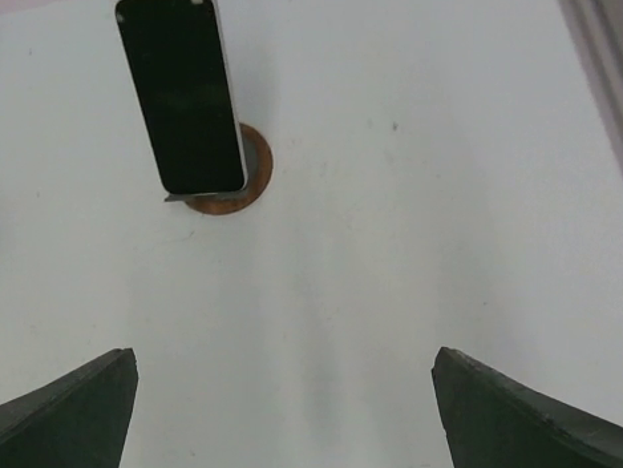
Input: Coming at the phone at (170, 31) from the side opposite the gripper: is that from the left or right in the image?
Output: Left
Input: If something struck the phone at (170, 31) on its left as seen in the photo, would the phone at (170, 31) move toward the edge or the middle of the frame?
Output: The middle
